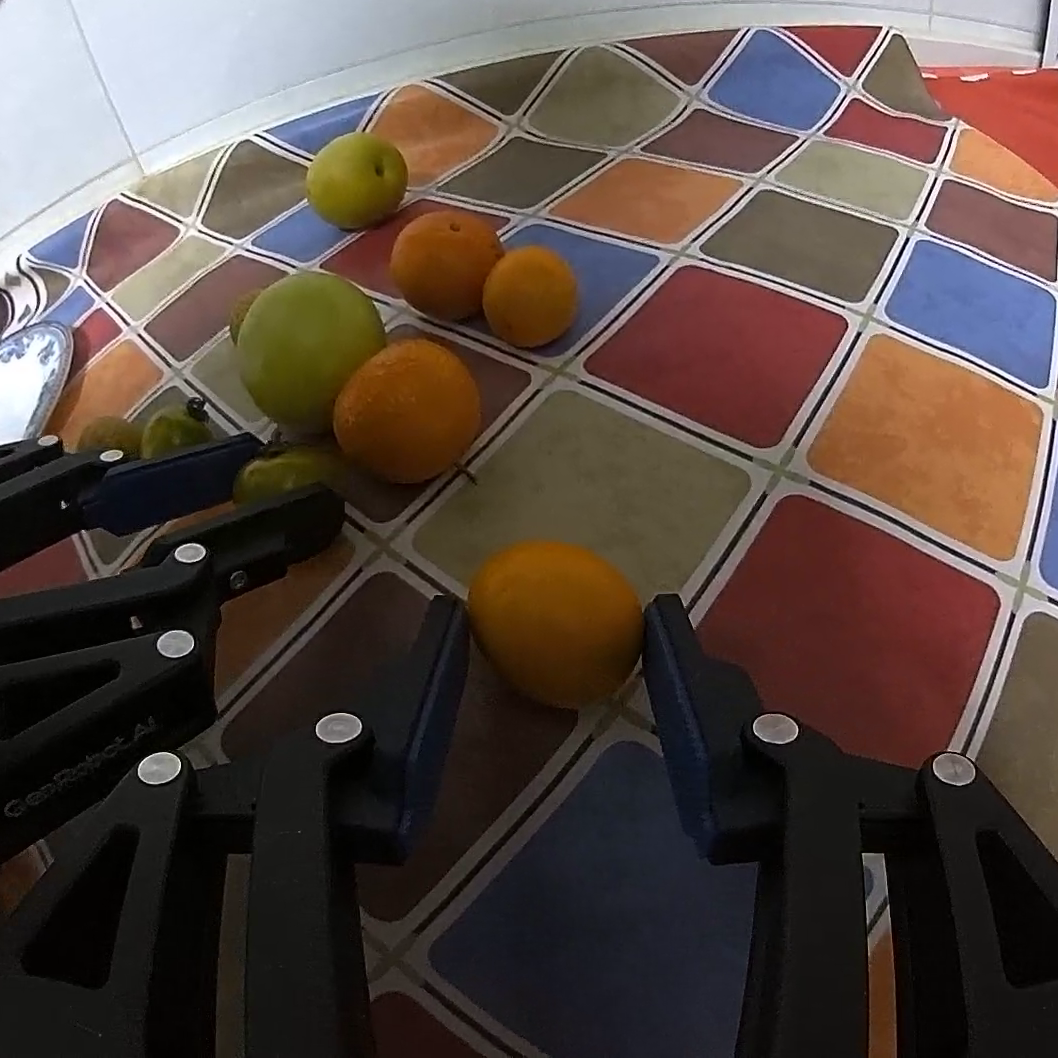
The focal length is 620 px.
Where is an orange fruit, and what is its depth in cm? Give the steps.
Pixel: (409, 410)
Opposite edges: (367, 471), (452, 353)
Span in pixels = sqrt((452 - 367)**2 + (471 - 353)**2) = 145 px
Physical span ~ 3.8 cm
Depth = focal length * physical span / span in pixels = 620 * 3.8 / 145 = 16.2 cm
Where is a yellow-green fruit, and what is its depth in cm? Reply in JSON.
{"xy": [176, 428], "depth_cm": 17.5}
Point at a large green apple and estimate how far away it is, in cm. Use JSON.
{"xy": [309, 329], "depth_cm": 16.4}
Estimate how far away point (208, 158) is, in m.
0.311
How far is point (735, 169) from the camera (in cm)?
26.8
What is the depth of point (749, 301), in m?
0.204
